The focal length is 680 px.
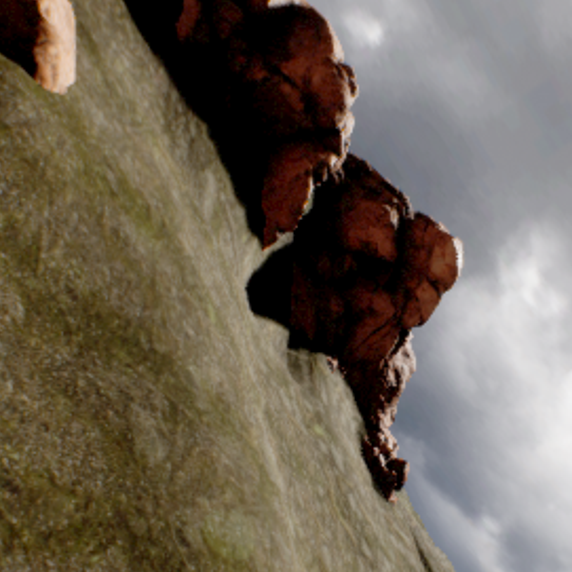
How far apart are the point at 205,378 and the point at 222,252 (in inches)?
267

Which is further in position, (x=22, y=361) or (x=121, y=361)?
(x=121, y=361)

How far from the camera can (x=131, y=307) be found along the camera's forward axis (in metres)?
12.9

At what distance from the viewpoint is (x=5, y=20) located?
12362 mm

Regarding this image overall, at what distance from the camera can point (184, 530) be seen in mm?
11176

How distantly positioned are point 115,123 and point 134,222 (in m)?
2.47

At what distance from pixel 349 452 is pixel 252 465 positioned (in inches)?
495

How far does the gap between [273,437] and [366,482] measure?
9.77 meters

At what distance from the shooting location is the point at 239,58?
2208cm

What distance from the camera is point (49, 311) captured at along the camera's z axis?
11.1 m

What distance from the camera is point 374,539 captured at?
77.0 ft

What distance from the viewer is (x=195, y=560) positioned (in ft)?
35.9

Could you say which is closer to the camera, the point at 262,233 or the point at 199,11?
the point at 199,11

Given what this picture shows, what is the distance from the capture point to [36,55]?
12.7 metres

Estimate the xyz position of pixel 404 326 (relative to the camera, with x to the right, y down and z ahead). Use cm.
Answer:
(556, 194, 3089)

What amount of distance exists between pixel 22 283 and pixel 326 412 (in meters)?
16.4

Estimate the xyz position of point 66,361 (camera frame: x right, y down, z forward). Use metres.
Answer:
(-3.26, 1.25, 11.02)

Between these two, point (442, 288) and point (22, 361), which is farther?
point (442, 288)

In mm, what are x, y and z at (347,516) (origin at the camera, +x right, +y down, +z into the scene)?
(2094, 7859, 22124)

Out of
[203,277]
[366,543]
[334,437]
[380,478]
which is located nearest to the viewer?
[203,277]

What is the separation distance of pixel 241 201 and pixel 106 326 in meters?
10.5

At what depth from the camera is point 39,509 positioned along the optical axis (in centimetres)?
935

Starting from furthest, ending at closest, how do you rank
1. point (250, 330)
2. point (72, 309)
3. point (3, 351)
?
point (250, 330) → point (72, 309) → point (3, 351)
